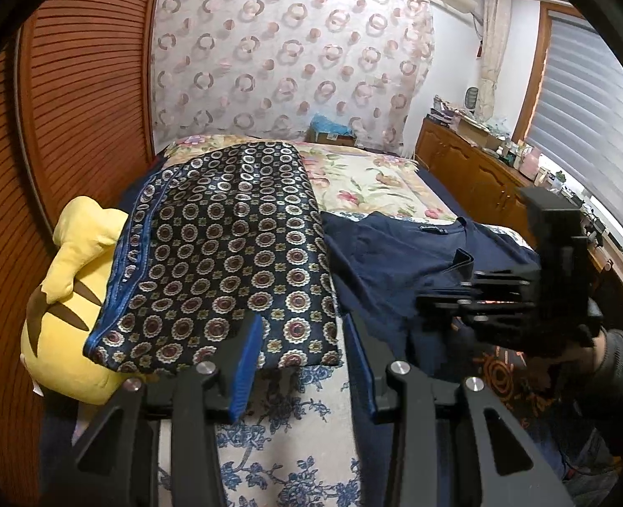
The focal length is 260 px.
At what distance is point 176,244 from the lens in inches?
7.92

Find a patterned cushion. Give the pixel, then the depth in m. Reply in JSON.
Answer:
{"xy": [228, 243], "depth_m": 0.199}

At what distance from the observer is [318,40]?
1429 millimetres

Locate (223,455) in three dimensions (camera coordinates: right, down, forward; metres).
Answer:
(-0.061, 0.142, 0.130)

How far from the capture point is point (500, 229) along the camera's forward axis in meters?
0.469

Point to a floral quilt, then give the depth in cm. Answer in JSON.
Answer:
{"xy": [374, 181], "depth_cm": 116.7}

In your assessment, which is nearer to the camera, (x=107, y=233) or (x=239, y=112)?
(x=107, y=233)

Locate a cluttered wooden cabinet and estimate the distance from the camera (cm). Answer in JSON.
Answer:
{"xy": [474, 172], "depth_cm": 152.2}

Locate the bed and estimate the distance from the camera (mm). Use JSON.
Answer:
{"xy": [291, 426], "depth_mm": 157}

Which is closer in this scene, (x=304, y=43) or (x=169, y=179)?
(x=169, y=179)

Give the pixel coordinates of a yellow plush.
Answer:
(70,301)

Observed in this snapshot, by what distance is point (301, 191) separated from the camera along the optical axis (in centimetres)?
26.1

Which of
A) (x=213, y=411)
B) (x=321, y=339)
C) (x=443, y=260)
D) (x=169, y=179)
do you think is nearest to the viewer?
(x=213, y=411)

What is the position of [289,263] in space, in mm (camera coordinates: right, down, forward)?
(-15, 7, 181)

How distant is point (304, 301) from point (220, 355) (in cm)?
8.3

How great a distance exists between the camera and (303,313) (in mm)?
154

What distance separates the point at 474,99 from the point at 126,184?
2.651 metres

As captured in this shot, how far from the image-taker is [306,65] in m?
1.571

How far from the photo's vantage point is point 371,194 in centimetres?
104.6

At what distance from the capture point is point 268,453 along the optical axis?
0.454 ft

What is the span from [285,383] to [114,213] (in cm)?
45.4

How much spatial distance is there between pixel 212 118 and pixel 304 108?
2.422 ft

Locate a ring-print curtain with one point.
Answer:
[291, 60]
